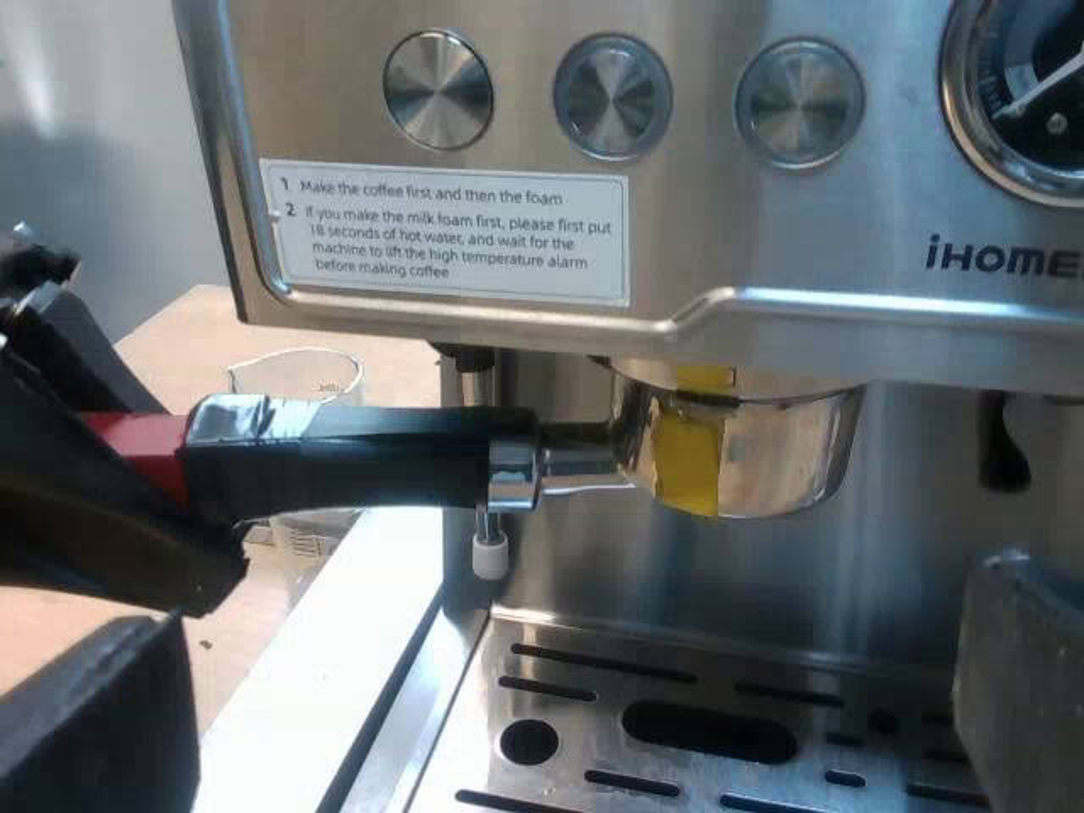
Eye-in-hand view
> If the gauge @ (1013, 51) stays put and the instruction sticker @ (502, 236) is nudged sideways toward it, is the instruction sticker @ (502, 236) nudged right or left?
right
> Reading the image from its right edge, does the gauge @ (1013, 51) come later than the instruction sticker @ (502, 236)?
no
> If a level laser beam moves upward across the image from its bottom, which of the instruction sticker @ (502, 236) or the gauge @ (1013, 51) does it cross first?
the instruction sticker
